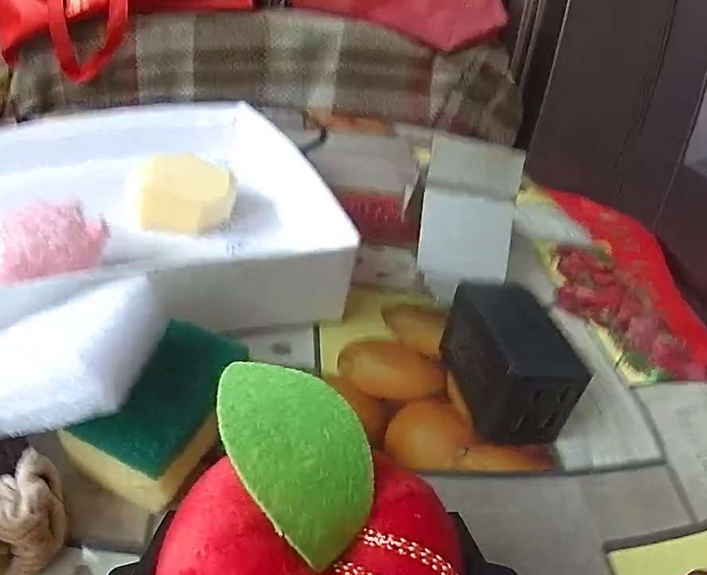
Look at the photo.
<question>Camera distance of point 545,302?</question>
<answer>Approx. 277mm</answer>
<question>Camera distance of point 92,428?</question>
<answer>Approx. 119mm</answer>
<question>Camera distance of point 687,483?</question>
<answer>Approx. 168mm</answer>
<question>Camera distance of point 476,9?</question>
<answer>Approx. 527mm</answer>
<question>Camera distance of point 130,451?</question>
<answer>Approx. 117mm</answer>
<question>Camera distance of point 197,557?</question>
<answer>Approx. 71mm</answer>
